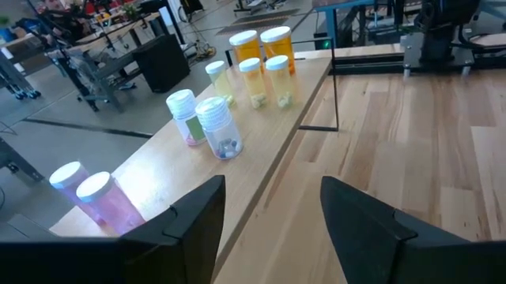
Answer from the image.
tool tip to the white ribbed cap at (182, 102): 20.6 cm
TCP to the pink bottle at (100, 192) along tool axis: 6.6 cm
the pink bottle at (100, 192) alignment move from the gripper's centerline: 12.3 cm left, 4.2 cm down
